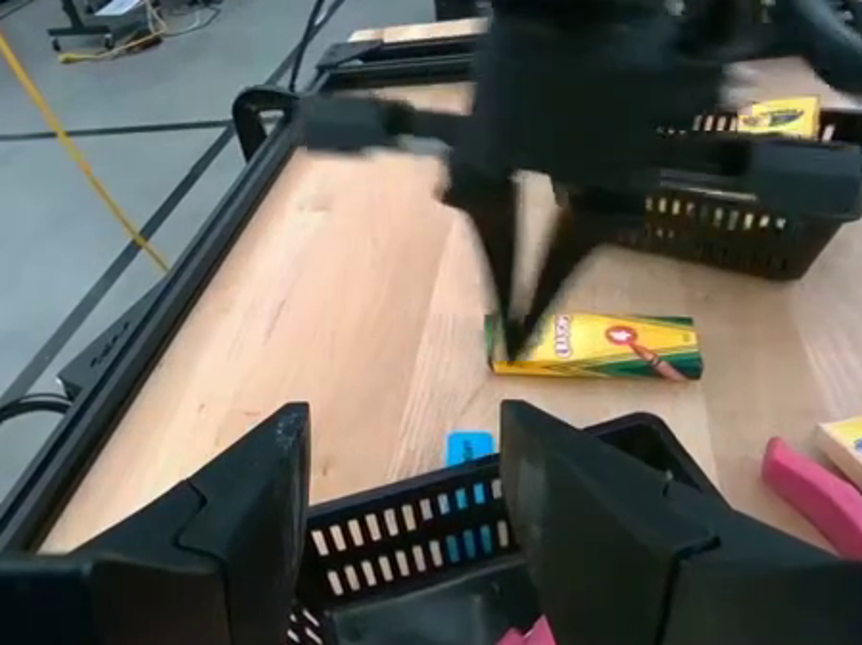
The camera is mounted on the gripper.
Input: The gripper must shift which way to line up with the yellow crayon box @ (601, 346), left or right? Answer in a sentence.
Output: Compared with the jaws, the yellow crayon box @ (601, 346) is off to the right.
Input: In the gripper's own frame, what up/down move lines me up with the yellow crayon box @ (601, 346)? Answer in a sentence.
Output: The up/down move of the end effector in its own frame that lines it up with the yellow crayon box @ (601, 346) is 6.8 centimetres down.
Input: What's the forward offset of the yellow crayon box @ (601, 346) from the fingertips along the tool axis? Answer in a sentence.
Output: Along the gripper's pointing direction, the yellow crayon box @ (601, 346) lies ahead of the fingertips by 19.4 centimetres.
